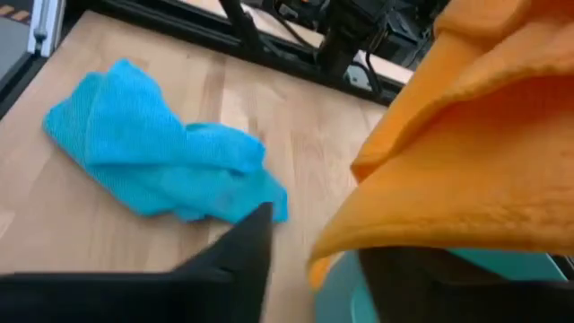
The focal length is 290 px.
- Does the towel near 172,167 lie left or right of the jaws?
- left
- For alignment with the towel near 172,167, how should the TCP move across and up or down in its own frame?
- 10.4 cm to the left, then 2.9 cm down
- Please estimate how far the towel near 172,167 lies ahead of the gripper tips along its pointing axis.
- approx. 12.0 cm
